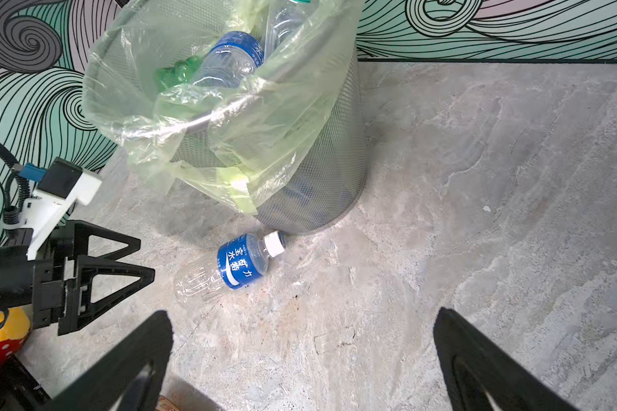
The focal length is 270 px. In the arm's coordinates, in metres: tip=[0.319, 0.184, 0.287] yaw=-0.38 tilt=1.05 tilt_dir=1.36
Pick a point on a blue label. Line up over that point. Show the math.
Blue label: at (240, 272)
Going straight down, the gripper lands at: (367, 343)
Error right in the picture ≈ -0.152 m
Error up in the picture ≈ 0.078 m
Picture right, in the arm's axes = (cos(yaw), sin(yaw)) = (cos(-0.38), sin(-0.38)) = (0.929, -0.371)
Picture up, in the arm's axes = (-sin(yaw), cos(yaw)) = (0.371, 0.929)
Move = error right × picture right + error up × picture up = -0.152 × (0.929, -0.371) + 0.078 × (0.371, 0.929) = (-0.112, 0.129) m
Goal = tip + move = (0.319, 0.184) + (-0.112, 0.129) = (0.207, 0.313) m
Distance to move = √((-0.112)² + 0.129²) = 0.171 m
Lined up before moving (within 0.02 m)? 0.171 ≥ 0.02, so no
